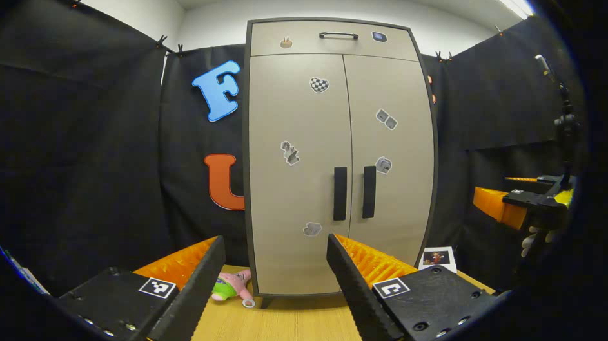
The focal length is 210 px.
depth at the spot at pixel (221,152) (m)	0.890
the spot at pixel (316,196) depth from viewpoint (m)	0.488
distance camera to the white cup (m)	white cup not visible
